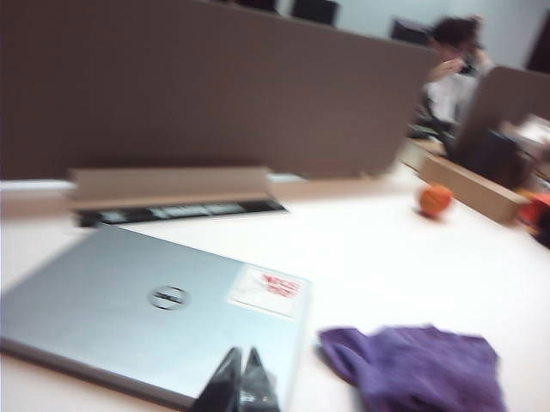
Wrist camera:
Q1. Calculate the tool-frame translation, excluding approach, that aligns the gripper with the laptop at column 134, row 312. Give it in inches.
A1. In the gripper's own frame, pointing the fingers straight at the laptop at column 134, row 312 calls for a shift of 6.2 inches to the left and 9.2 inches down.

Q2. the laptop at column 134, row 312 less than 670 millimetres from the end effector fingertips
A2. yes

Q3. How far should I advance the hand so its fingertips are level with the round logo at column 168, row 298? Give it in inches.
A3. Around 11.4 inches to go.

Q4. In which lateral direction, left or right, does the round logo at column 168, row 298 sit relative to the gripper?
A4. For the round logo at column 168, row 298, it's left.

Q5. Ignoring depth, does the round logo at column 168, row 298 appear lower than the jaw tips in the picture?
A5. No.

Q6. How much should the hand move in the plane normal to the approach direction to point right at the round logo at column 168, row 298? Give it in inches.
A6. It's 5.1 inches to the left and 9.5 inches down in the gripper's frame.

